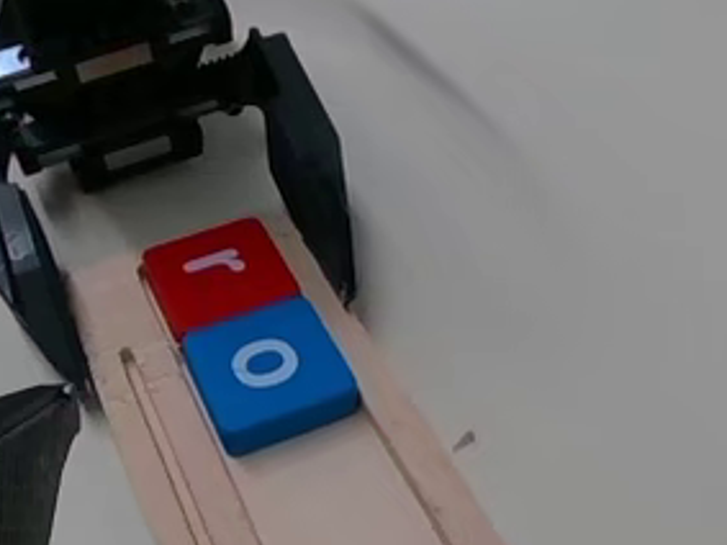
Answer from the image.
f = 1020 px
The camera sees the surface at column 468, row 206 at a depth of 27.5 cm.
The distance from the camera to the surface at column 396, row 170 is 28.5 cm.
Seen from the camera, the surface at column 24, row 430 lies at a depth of 8.6 cm.
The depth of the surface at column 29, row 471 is 8.7 cm.
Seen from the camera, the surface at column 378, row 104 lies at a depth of 30.5 cm.
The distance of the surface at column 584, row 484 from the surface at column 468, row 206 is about 8.8 cm.
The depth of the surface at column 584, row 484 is 21.6 cm.
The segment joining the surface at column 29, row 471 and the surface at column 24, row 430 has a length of 0.4 cm.
